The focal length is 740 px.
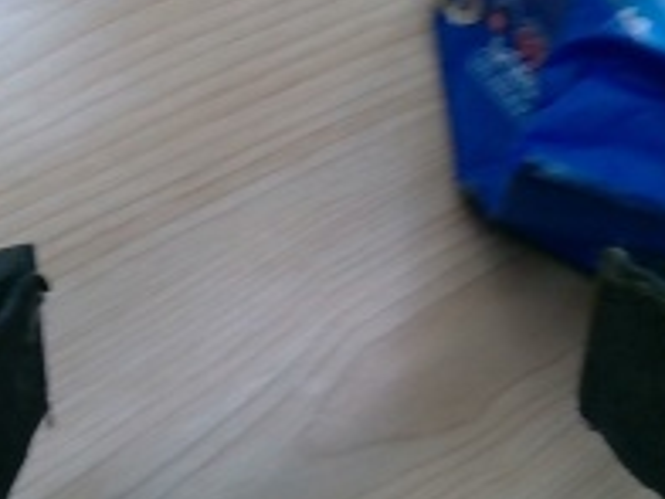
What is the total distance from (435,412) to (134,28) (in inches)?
4.68

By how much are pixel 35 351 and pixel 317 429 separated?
60 millimetres

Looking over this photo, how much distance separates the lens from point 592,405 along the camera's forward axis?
0.100 metres

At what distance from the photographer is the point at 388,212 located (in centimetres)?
16.4

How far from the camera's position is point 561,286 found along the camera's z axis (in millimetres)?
161

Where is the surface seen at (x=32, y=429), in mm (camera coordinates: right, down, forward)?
(-37, 22, 86)

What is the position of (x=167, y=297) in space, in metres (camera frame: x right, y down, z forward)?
(-0.032, 0.009, 0.141)

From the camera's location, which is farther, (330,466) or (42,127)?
(42,127)

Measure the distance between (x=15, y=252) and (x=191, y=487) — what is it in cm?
5.4

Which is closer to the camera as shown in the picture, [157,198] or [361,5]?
[157,198]

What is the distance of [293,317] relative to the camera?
0.144m

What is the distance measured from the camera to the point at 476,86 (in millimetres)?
178

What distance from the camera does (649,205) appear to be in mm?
119

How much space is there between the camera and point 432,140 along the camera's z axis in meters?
0.179

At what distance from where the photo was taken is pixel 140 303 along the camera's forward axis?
0.457ft

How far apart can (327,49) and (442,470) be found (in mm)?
110

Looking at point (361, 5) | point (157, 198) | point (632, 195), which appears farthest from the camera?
point (361, 5)

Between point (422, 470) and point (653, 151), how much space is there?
6.7 centimetres

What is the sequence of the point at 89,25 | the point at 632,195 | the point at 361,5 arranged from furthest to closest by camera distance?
the point at 361,5 → the point at 89,25 → the point at 632,195

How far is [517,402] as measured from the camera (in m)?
0.143

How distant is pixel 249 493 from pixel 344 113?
94 mm

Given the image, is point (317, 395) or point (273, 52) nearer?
point (317, 395)

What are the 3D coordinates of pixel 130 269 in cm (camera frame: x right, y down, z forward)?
(-4.0, 0.4, 14.3)
